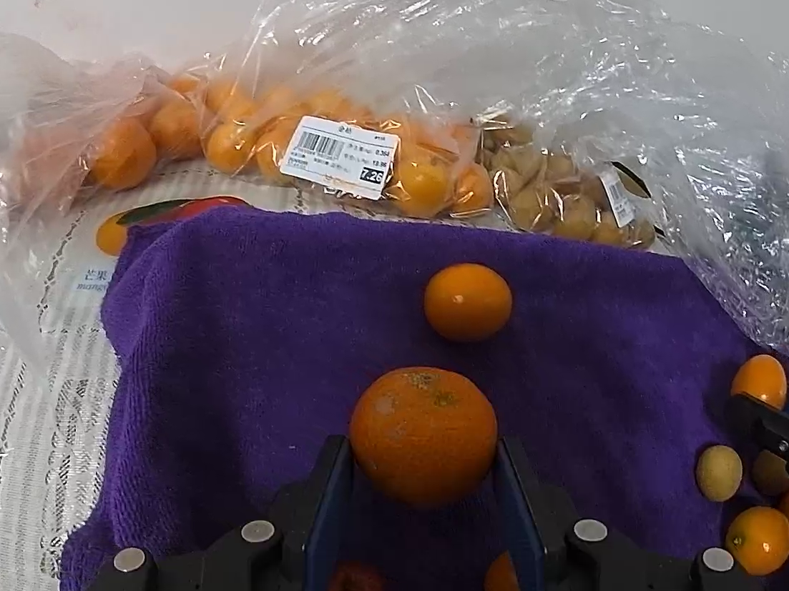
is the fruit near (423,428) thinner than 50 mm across Yep.
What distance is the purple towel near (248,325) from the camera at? 149 mm.
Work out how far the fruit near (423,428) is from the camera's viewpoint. 105 mm.
